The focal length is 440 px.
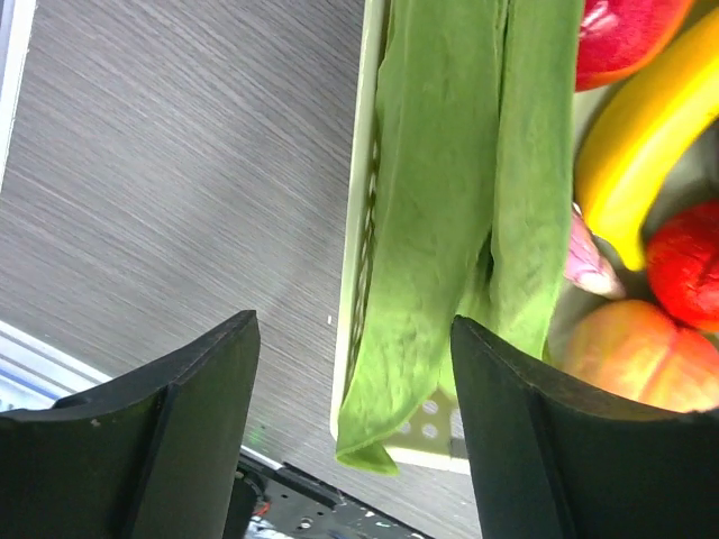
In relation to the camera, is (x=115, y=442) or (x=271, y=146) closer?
(x=115, y=442)

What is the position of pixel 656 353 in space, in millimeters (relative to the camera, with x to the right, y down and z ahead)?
(141, 39, 207)

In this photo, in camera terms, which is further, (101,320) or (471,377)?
(101,320)

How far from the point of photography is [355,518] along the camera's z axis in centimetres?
43.0

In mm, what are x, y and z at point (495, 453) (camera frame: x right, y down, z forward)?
(31, 41, 100)

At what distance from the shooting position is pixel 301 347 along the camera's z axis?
1.036 ft

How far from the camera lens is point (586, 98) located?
0.200 metres

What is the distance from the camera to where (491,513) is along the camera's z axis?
0.337ft

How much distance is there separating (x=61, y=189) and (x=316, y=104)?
17.4cm

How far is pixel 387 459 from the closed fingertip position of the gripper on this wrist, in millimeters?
103

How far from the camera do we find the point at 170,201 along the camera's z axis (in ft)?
0.867

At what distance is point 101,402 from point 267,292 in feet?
0.730

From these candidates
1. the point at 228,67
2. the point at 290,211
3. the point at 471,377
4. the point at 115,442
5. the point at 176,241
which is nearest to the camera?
the point at 115,442

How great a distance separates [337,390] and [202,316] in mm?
147

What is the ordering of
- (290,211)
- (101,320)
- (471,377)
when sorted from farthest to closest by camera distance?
1. (101,320)
2. (290,211)
3. (471,377)

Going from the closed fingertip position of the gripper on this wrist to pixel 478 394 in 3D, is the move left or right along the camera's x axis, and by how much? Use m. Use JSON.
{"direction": "right", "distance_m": 0.033}

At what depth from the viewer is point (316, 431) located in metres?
0.367

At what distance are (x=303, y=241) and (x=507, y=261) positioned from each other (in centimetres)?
14.7

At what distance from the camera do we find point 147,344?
0.337 m

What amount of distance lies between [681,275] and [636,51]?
10.7cm

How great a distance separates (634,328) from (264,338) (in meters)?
0.228

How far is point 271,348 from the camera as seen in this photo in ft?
1.052

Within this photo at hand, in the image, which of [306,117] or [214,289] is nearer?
[306,117]

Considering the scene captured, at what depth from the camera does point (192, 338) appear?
0.327m

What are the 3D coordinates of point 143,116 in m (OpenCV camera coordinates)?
(-0.118, -0.085, 0.237)

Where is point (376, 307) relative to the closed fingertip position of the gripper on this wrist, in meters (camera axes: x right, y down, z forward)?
(0.009, -0.003, 0.021)

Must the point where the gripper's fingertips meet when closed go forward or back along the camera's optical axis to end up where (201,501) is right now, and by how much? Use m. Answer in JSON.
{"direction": "back", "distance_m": 0.054}
